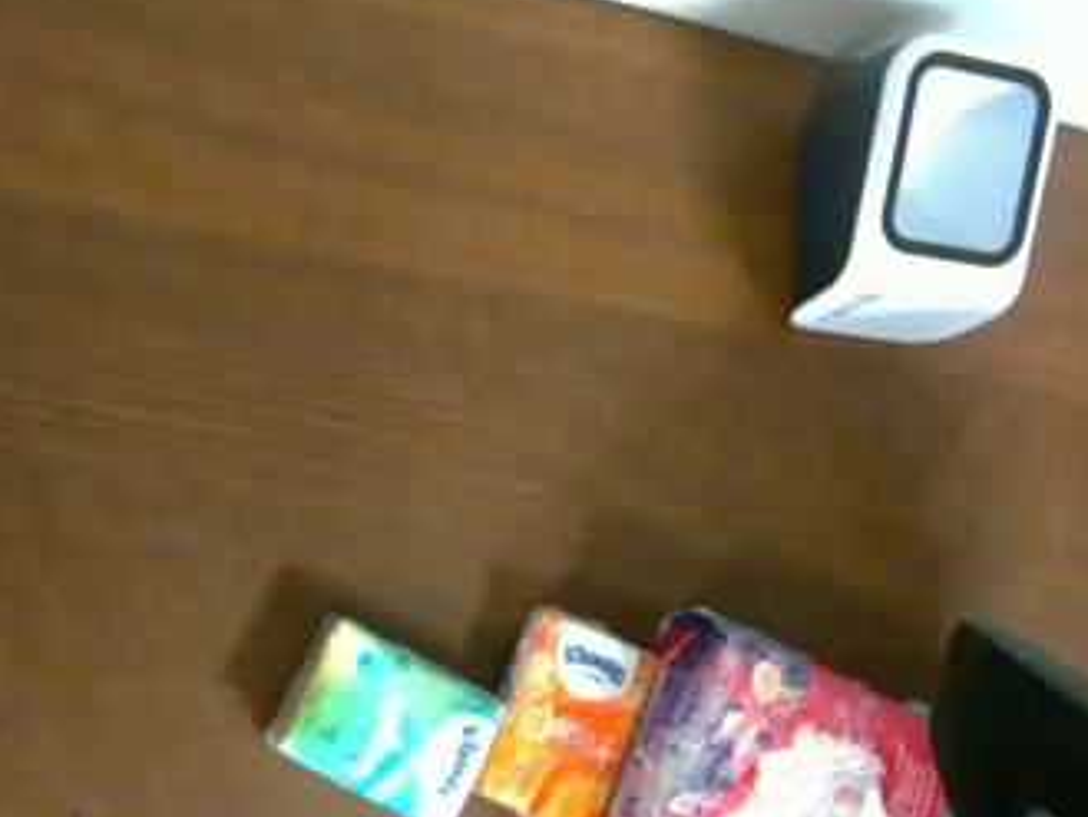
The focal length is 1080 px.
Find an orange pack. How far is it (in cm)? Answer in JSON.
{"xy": [583, 673], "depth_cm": 42.3}
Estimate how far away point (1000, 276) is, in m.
0.465
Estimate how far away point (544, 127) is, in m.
0.495
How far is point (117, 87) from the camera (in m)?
0.446
